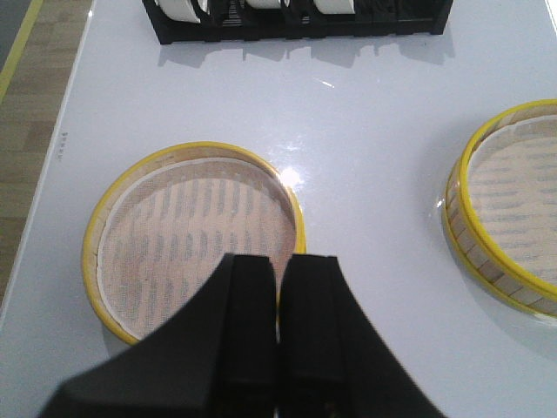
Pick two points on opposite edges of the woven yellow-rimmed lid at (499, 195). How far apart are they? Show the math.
Actual size ≈ 18.4 cm
Edge pixels: (499, 114), (499, 296)
Apparent size = 296 - 114 = 182 px
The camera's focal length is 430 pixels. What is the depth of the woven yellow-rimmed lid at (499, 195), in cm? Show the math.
Distance = focal length * actual size / apparent size = 430 * 18.4 / 182 = 43.5 cm
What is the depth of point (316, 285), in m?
0.100
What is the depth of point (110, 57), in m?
0.633
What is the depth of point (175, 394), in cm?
6.4
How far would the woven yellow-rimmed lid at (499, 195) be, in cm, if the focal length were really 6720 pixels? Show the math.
Distance = focal length * actual size / apparent size = 6720 * 18.4 / 182 = 679.4 cm
